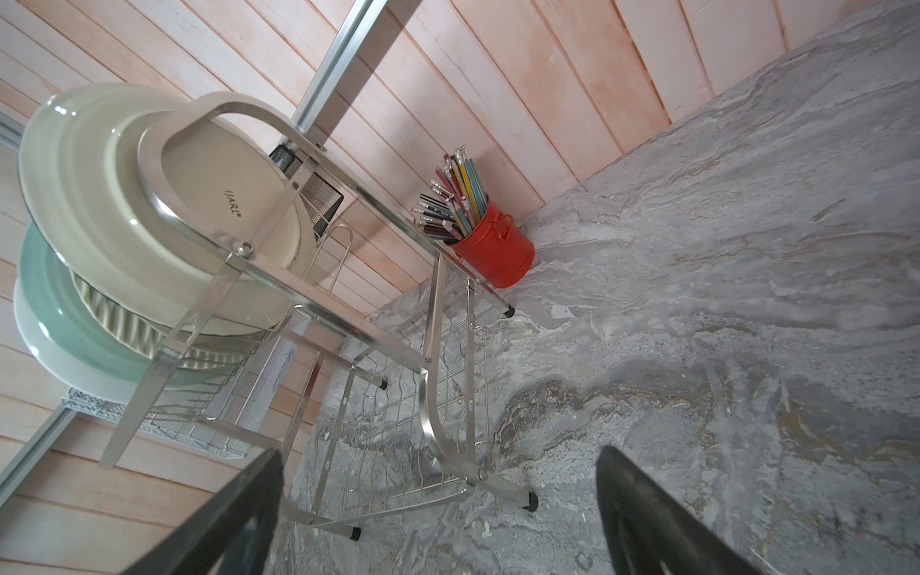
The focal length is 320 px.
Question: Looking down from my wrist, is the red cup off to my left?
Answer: no

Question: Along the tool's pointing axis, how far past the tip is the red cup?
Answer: The red cup is 15 inches ahead.

